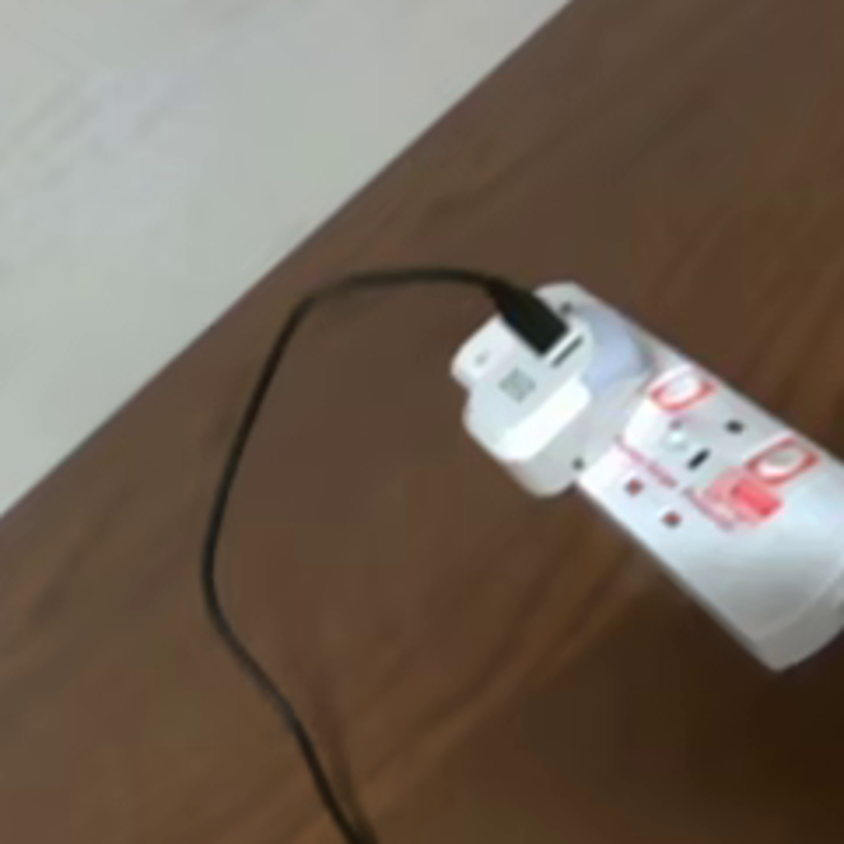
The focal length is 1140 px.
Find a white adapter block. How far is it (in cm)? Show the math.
Location: (604, 414)
Edge pixels: (623, 528), (728, 387)
Size in pixels = √((728 - 623)² + (528 - 387)²) = 176 px
Real size ≈ 6.5 cm
Distance = focal length × real size / size in pixels = 1140 × 6.5 / 176 = 42.1 cm
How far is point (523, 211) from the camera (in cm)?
57.0
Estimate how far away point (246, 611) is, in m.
0.52
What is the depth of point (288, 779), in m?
0.45
